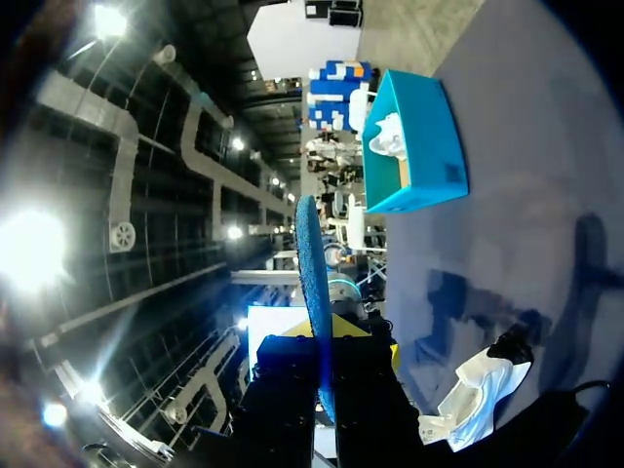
How far is the surface at <289, 81> from me, looking through this camera in m? Answer: 4.9 meters
Give the depth of the surface at <204, 259> relative to the camera. (in m) Answer: 5.0 meters
what depth is the surface at <408, 370> at
(in m) Answer: 0.6 meters
How far does the surface at <252, 217> lie from the point of view of this shot in m? Answer: 7.0 meters
How far does the surface at <289, 81> sit from the surface at <408, 370> in m? Answer: 7.1 meters
Between the surface at <244, 107> and the surface at <197, 391>, which is further from where the shot was taken? Answer: the surface at <244, 107>
camera to the surface at <466, 167> distance pls
(in m) Answer: 0.3 meters
what is distance between the surface at <244, 107> and the surface at <252, 217>
(in m) Answer: 4.1 meters
